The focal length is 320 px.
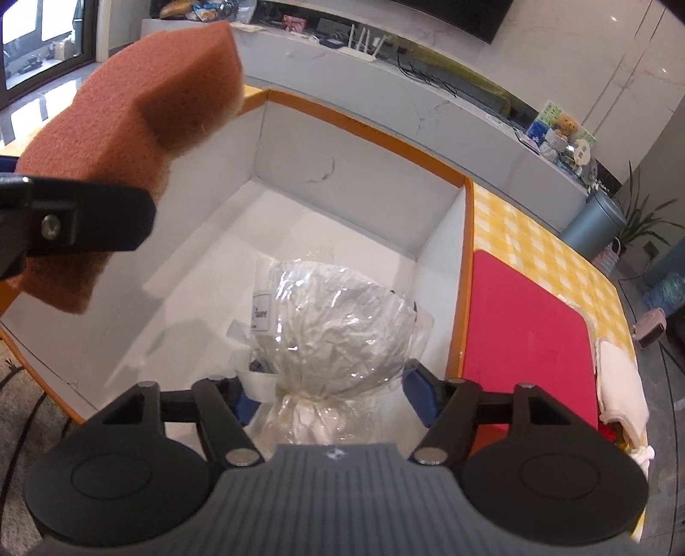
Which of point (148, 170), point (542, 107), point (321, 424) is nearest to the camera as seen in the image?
point (148, 170)

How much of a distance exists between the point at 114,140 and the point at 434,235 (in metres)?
0.279

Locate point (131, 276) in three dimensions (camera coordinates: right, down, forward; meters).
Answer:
(-0.155, -0.008, 0.204)

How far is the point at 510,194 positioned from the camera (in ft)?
4.935

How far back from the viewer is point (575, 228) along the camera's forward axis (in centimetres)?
132.7

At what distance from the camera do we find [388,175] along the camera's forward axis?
11.17 inches

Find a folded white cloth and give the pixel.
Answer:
(621, 385)

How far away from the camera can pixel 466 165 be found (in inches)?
59.07

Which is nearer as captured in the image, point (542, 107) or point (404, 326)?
point (404, 326)

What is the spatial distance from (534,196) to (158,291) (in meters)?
1.777

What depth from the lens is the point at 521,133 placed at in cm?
140.3

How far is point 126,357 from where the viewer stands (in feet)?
0.628

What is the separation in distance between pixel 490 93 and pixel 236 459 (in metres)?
1.913

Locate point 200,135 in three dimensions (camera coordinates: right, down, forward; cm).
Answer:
(-4.5, -5.0, 9.0)

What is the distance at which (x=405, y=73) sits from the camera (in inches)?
53.40

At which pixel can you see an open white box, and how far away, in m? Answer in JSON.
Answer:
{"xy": [343, 201], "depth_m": 0.320}

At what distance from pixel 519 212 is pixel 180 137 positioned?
0.586 m

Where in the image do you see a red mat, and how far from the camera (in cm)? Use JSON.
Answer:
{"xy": [527, 334], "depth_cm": 16.0}

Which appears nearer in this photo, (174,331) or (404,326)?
(404,326)

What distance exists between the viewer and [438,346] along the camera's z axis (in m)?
0.169
